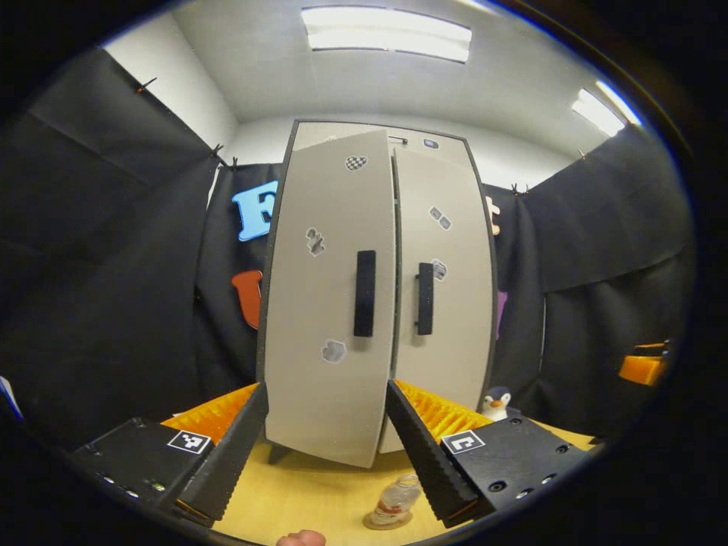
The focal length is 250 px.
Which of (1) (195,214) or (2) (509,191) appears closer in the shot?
(1) (195,214)

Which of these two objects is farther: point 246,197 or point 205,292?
point 246,197

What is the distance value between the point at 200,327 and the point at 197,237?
1.631 ft

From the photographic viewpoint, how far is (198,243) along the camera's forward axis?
3.145 feet

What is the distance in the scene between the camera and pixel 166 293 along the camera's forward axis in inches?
28.93

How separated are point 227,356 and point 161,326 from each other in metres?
0.37

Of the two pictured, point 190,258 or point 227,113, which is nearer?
point 190,258

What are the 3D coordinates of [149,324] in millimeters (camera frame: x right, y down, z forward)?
(-792, 221, 626)

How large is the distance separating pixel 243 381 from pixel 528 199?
6.049 feet

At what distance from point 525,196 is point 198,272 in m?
1.79

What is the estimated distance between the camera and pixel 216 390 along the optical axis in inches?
35.30

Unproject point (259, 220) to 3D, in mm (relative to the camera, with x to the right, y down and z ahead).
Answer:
(-511, -302, 1099)

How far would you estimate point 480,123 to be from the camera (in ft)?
5.86

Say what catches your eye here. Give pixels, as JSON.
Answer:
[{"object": "coaster", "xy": [374, 522]}, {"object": "black cloth wall", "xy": [95, 288]}, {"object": "penguin toy", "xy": [495, 403]}, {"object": "yellow wooden table", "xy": [307, 493]}]

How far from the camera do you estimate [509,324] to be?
36.87 inches

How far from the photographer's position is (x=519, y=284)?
38.29 inches

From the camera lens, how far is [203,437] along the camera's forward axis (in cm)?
5.8

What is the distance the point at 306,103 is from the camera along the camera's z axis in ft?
5.39
